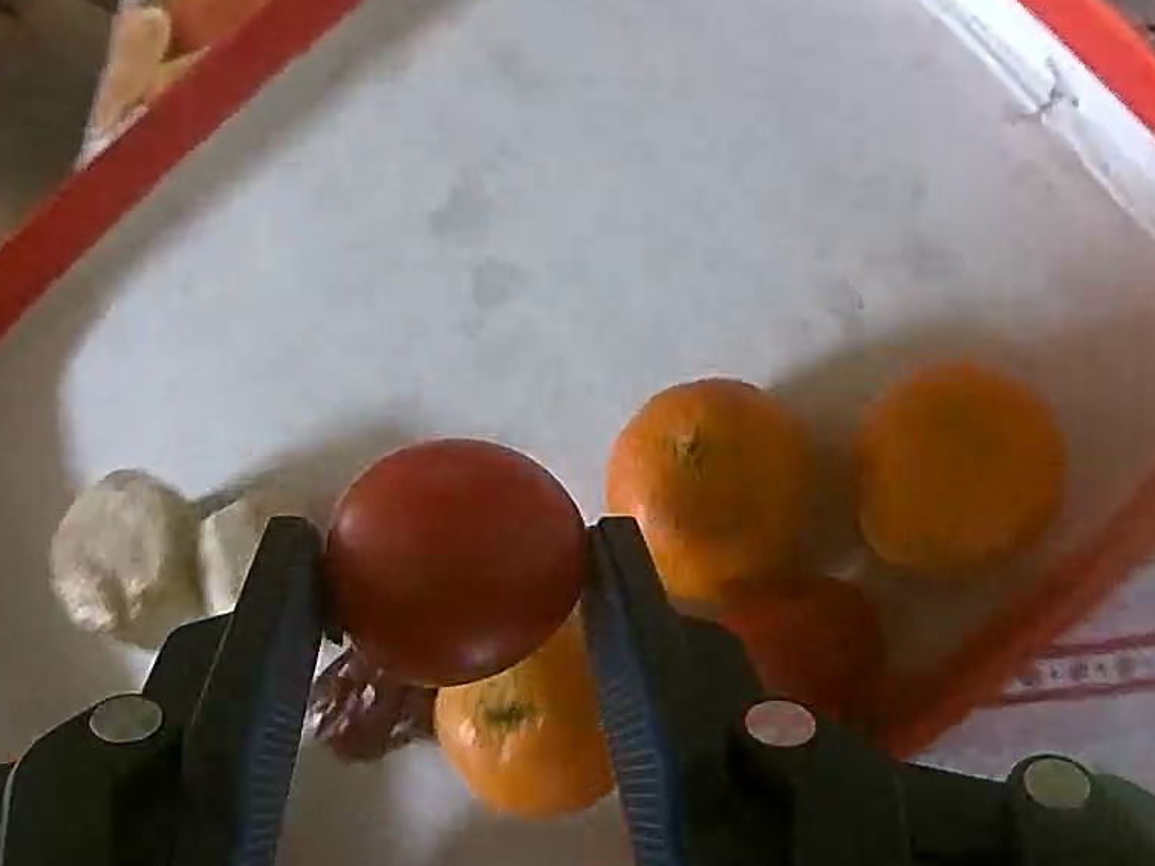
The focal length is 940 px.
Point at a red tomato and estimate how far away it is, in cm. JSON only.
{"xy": [452, 562], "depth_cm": 10.5}
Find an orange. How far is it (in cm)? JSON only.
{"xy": [963, 465], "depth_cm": 12.1}
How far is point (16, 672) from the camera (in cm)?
21.7
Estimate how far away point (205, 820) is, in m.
0.067
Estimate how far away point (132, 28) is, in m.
0.293
